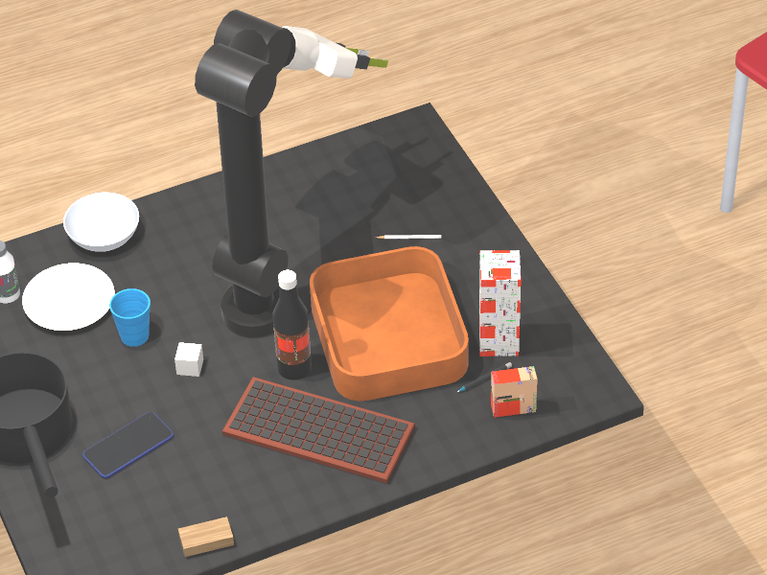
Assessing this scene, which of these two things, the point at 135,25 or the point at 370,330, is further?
the point at 135,25

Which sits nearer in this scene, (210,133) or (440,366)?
(440,366)

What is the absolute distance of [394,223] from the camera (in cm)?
423.0

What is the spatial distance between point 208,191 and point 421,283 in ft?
1.54

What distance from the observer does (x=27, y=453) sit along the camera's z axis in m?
3.85

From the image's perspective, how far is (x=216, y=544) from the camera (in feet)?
12.21

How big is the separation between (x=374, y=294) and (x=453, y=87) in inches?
60.25

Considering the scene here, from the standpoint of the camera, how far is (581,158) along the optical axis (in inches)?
211.05

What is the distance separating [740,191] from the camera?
17.304 feet

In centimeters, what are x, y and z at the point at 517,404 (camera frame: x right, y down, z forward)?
(22.8, 20.0, 389.1)

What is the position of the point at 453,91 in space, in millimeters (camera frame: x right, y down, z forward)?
(168, -474, 5531)

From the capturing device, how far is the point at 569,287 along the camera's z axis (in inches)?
200.05

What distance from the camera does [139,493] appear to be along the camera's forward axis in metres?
3.81

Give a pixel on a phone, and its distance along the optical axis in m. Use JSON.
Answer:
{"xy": [127, 445], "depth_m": 3.874}

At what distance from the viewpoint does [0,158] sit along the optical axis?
5408 millimetres

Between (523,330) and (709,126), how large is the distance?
5.085 ft

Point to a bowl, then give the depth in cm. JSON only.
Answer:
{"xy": [101, 221], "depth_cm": 424.5}

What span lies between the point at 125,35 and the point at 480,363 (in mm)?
2040

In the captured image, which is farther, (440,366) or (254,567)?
(254,567)
